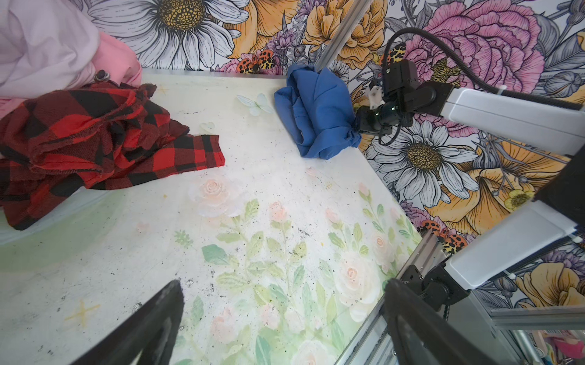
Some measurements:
<question>Compute the depth of pixel [88, 74] in camera coordinates. [inches]</question>
<answer>12.6</answer>
<question>Compute the depth of pixel [170, 24] in camera coordinates. [inches]</question>
<answer>19.0</answer>
<question>Compute the depth of pixel [383, 323] in camera coordinates. [inches]</question>
<answer>18.1</answer>
